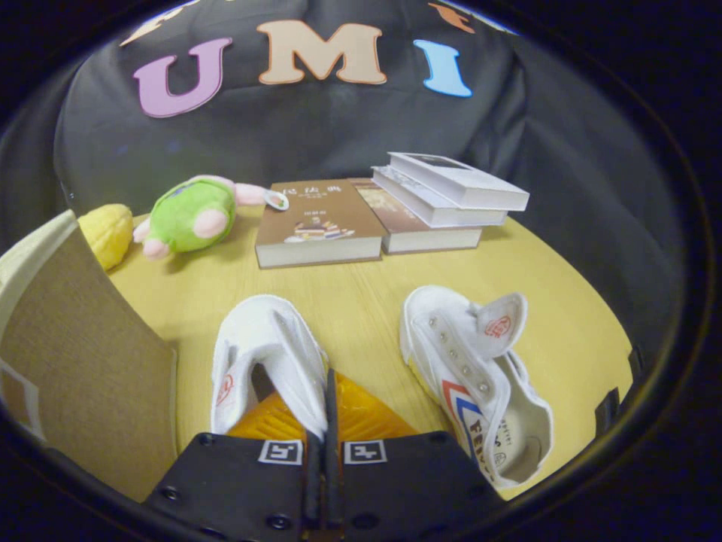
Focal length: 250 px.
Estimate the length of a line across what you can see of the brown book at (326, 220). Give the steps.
True size ~ 17.4 cm
Opposite edges: (259, 226), (376, 217)
Size in the image = sqrt((376 - 259)**2 + (226 - 217)**2) = 117 px
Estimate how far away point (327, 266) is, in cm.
32.5
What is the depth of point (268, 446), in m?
0.063
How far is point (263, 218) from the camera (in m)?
0.359
